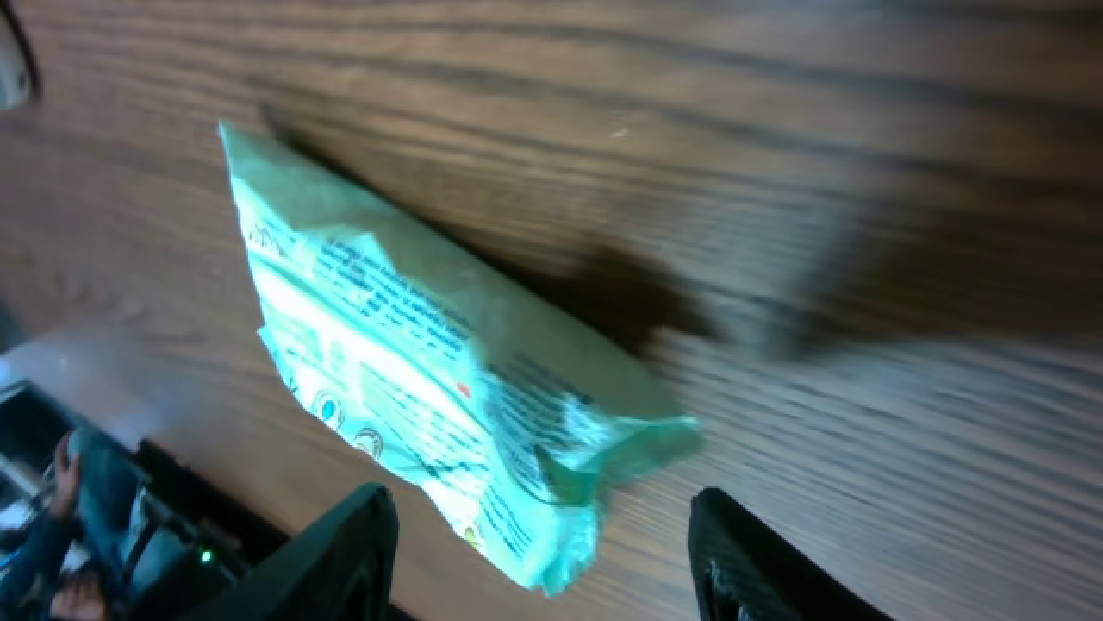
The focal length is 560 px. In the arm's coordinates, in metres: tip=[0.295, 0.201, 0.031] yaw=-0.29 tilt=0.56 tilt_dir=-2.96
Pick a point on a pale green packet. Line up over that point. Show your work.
Pale green packet: at (461, 380)
Going straight down, the gripper lands at: (582, 454)
Gap right in the picture ≈ -0.028 m
Gap up in the picture ≈ 0.006 m
Picture right, in the arm's axes = (cos(yaw), sin(yaw)) = (cos(-0.29), sin(-0.29)) = (0.958, -0.286)
Picture up, in the arm's axes = (-sin(yaw), cos(yaw)) = (0.286, 0.958)
Move = gap right × picture right + gap up × picture up = -0.028 × (0.958, -0.286) + 0.006 × (0.286, 0.958) = (-0.025, 0.014) m
New position = tip + move = (0.295, 0.201) + (-0.025, 0.014) = (0.270, 0.215) m
Length of the move = √((-0.025)² + 0.014²) = 0.029 m
Already lined up (within 0.02 m)? 0.029 ≥ 0.02, so no
